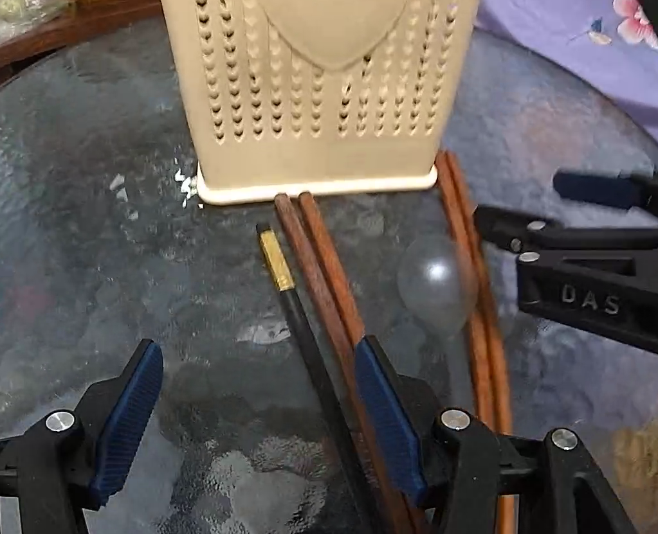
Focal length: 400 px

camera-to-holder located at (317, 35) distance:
14 centimetres.
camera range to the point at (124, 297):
16 centimetres.
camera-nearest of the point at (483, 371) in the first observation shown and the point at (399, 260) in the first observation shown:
The point at (483, 371) in the first observation shown.
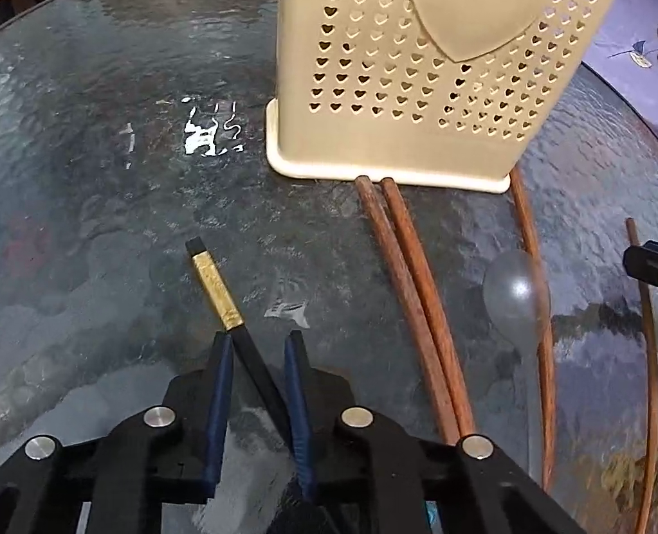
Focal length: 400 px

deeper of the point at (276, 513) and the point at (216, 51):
The point at (216, 51).
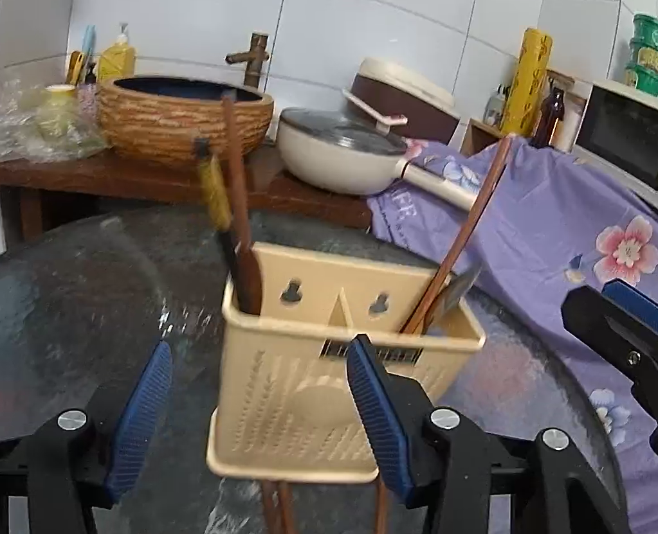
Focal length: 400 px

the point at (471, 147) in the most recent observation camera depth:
124 centimetres.
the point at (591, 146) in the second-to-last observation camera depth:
27 centimetres.
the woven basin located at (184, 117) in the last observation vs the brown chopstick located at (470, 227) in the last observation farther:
The woven basin.
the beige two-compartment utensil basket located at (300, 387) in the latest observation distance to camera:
20 centimetres.
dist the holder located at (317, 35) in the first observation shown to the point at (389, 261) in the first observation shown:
10 centimetres.
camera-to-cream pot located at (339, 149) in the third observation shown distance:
71 centimetres.
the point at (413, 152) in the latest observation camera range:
88 centimetres.
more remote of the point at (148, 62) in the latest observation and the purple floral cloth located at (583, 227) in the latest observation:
The point at (148, 62) in the latest observation.
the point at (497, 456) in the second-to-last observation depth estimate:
7 centimetres.
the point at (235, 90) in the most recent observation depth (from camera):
90 centimetres.
